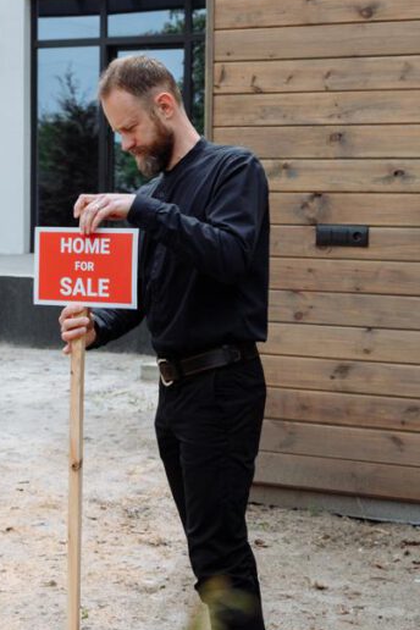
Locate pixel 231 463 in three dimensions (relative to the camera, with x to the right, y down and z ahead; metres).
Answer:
(0.05, 0.38, 3.37)

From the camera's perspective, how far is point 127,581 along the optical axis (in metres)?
5.21

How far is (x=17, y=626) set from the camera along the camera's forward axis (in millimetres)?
4712

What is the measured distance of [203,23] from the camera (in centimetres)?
1359

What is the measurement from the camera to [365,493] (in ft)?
19.5

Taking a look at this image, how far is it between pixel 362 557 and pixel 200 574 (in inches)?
89.4

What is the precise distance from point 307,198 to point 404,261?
54cm

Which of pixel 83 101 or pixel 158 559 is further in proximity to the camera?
pixel 83 101

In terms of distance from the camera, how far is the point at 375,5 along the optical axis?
5.74 metres

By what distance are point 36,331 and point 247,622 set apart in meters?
8.01

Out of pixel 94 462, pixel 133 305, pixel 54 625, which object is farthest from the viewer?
pixel 94 462

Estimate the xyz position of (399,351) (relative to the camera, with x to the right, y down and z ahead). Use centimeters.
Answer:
(84, 16, 578)

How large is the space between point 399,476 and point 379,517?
9.9 inches

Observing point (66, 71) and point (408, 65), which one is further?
point (66, 71)

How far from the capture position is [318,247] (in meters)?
5.91

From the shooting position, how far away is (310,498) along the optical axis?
20.1ft

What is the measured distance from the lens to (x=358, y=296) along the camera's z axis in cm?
585

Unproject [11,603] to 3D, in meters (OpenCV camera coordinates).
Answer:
(-0.76, 1.10, 4.95)

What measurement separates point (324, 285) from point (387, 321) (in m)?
0.34

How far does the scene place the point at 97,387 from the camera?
31.1ft

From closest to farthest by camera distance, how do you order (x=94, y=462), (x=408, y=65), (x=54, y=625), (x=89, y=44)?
(x=54, y=625) < (x=408, y=65) < (x=94, y=462) < (x=89, y=44)

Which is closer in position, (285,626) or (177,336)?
(177,336)

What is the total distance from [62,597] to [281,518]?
1368mm
